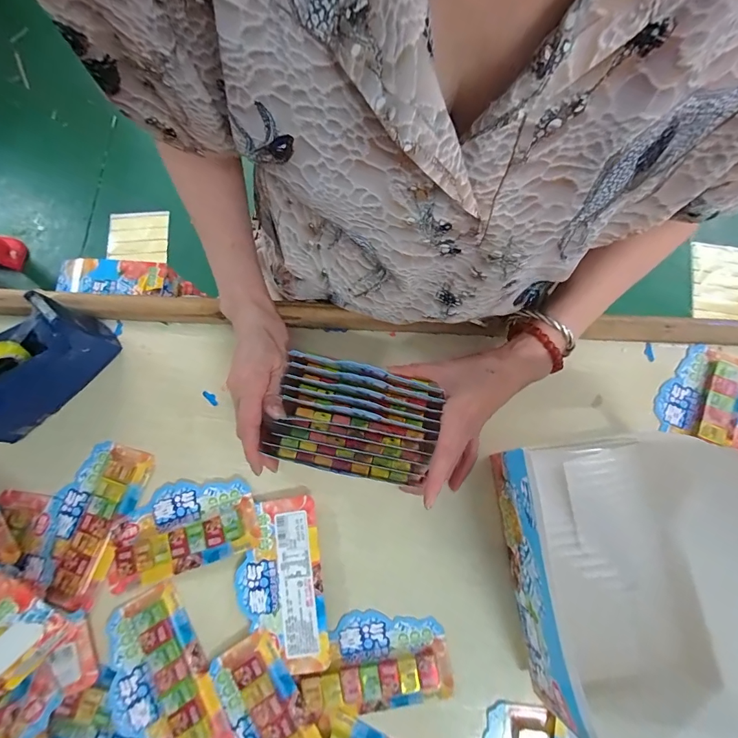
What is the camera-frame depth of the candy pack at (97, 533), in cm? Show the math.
Edges: (137, 449), (58, 607)
Real span across the view: about 16.7 cm
Span in the image = sqrt((137 - 58)^2 + (607 - 449)^2) = 177 px
Focal length: about 380 px
Depth = focal length * real span / span in the image = 380 * 16.7 / 177 = 35.9 cm
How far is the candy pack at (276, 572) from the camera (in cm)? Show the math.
Edges: (275, 498), (293, 674)
Real span across the view: about 16.2 cm
Span in the image = sqrt((293 - 275)^2 + (674 - 498)^2) = 177 px
Depth = focal length * real span / span in the image = 380 * 16.2 / 177 = 34.8 cm
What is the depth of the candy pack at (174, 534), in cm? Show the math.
Edges: (107, 574), (255, 520)
Real span across the view: about 14.8 cm
Span in the image = sqrt((255 - 107)^2 + (574 - 520)^2) = 158 px
Depth = focal length * real span / span in the image = 380 * 14.8 / 158 = 35.6 cm
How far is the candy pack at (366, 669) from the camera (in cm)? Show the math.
Edges: (298, 680), (453, 680)
Real span across the view: about 13.8 cm
Span in the image = 453 - 298 = 155 px
Depth = focal length * real span / span in the image = 380 * 13.8 / 155 = 33.8 cm
